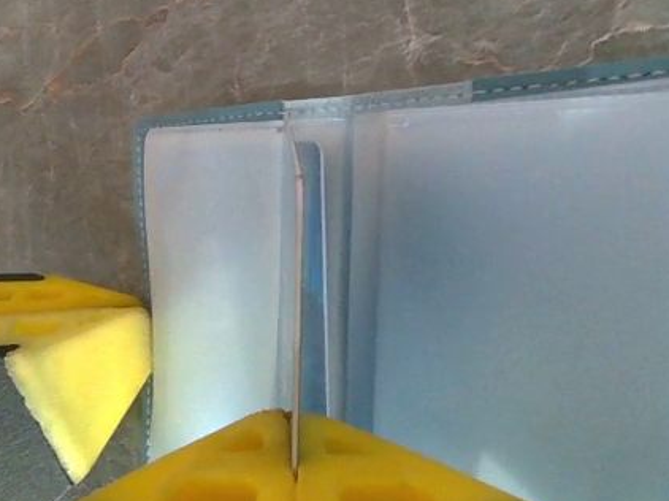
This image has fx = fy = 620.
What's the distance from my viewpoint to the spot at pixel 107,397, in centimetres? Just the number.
14.8

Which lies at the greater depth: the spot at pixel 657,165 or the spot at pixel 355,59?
spot at pixel 355,59

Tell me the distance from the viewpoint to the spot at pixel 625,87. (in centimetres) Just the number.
9.4

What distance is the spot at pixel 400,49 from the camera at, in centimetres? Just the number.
12.0

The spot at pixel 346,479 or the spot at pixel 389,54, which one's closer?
spot at pixel 346,479

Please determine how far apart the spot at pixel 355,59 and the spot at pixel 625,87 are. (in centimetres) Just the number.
5.4

